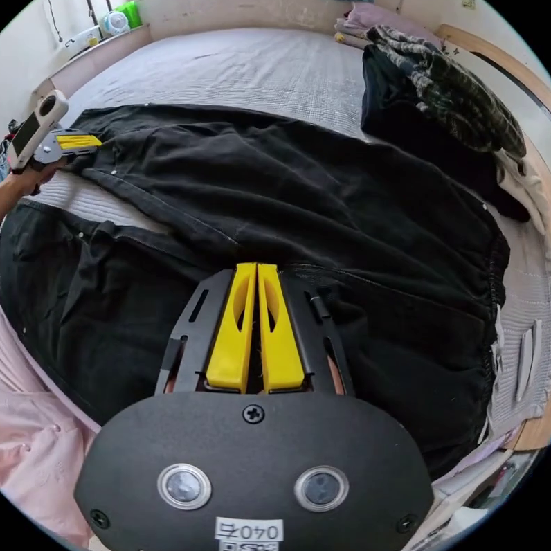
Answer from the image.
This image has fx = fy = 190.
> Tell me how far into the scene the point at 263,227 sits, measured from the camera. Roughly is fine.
about 177 mm
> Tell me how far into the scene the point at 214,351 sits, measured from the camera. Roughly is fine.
about 67 mm
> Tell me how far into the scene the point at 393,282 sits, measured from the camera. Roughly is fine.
about 159 mm
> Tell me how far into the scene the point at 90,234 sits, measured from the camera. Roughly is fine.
about 163 mm
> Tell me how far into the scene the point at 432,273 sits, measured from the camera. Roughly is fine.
about 167 mm
